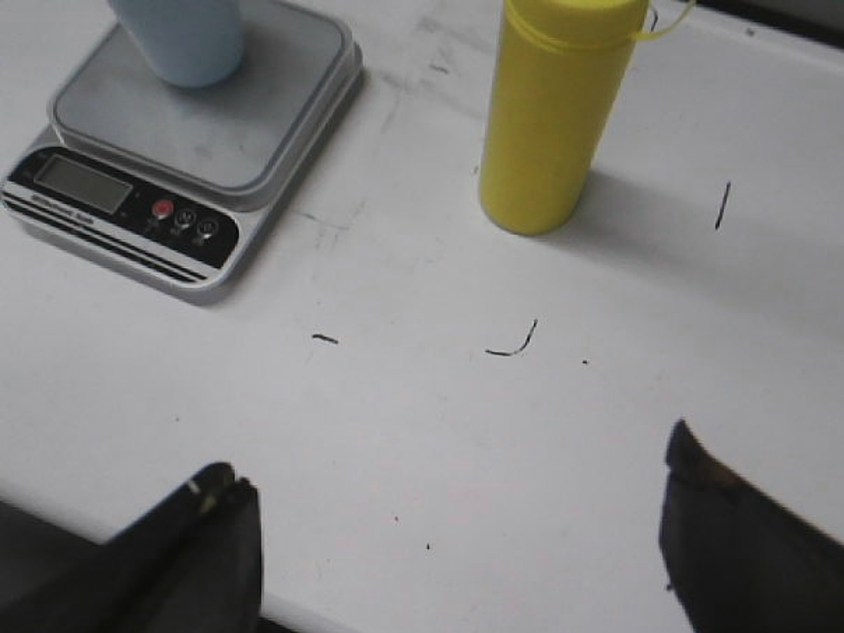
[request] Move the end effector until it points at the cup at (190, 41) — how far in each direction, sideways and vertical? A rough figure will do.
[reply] left by 5 inches, up by 3 inches
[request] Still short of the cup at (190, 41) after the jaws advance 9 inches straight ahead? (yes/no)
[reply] yes
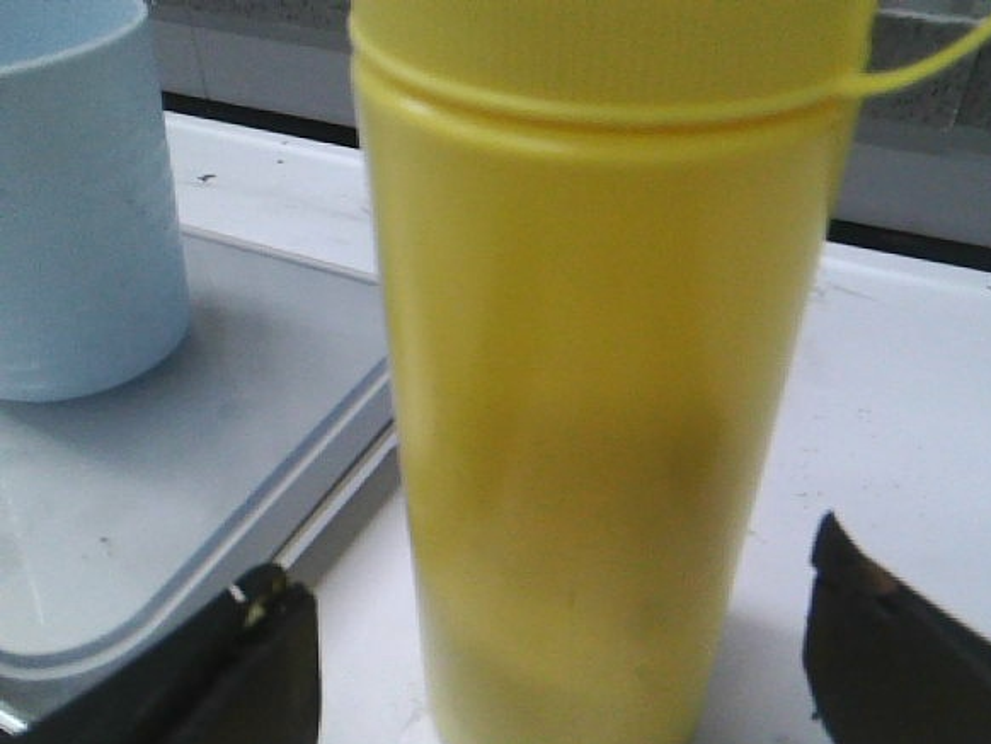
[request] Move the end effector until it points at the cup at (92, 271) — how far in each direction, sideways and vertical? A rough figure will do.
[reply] left by 4 inches, up by 1 inch
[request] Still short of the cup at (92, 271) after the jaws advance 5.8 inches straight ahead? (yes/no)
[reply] no
